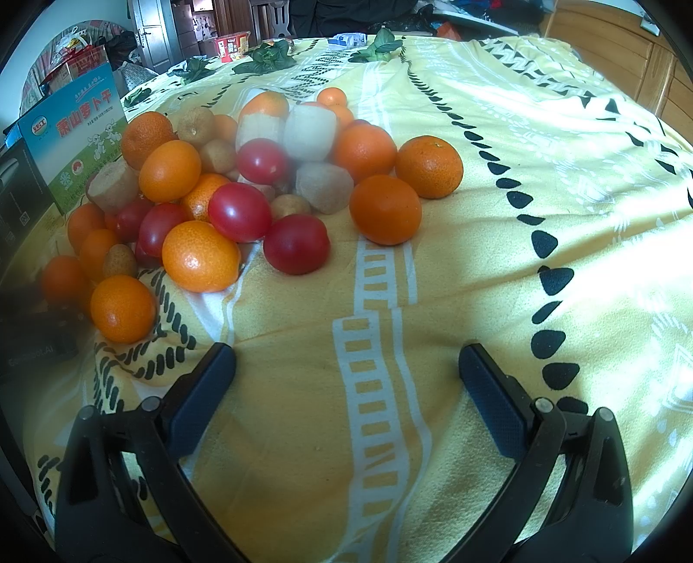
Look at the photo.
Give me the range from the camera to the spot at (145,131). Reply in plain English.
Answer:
The camera is 11.7 cm from the spot at (145,131).
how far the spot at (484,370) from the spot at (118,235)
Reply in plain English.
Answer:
The distance is about 20.0 cm.
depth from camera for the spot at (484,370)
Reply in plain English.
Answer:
I'd estimate 7.6 cm.
